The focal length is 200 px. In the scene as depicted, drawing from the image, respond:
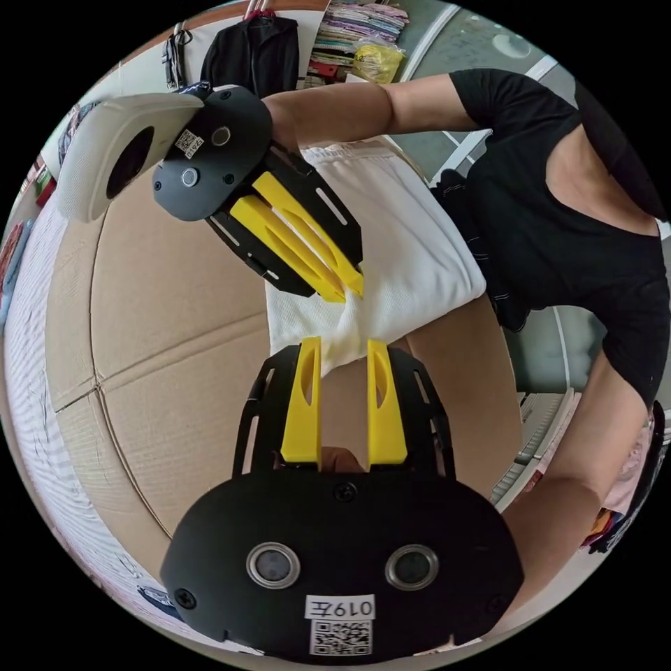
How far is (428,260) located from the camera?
10.64 inches

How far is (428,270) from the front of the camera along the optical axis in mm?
269

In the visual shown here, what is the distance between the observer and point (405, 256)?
258 mm
